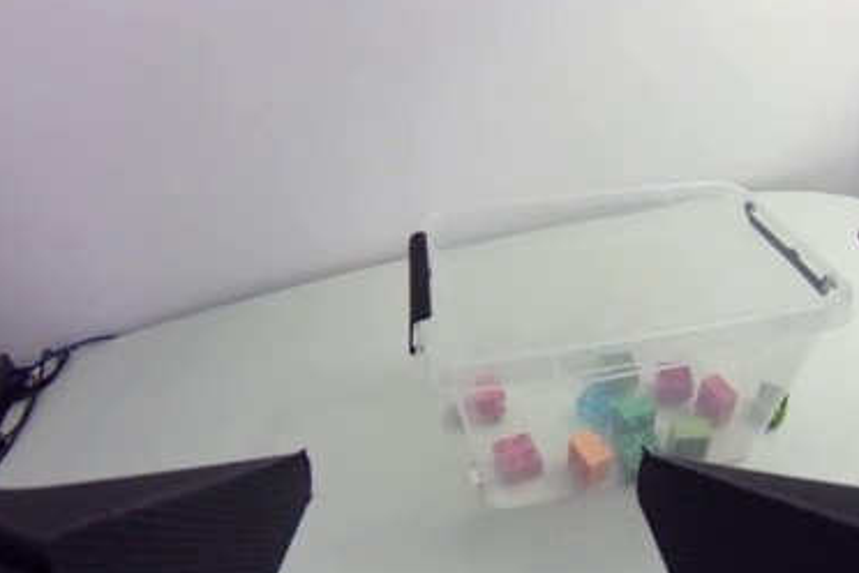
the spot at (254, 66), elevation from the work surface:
30.1 cm
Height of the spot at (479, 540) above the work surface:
0.0 cm
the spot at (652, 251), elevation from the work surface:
12.3 cm
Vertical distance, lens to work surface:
35.5 cm
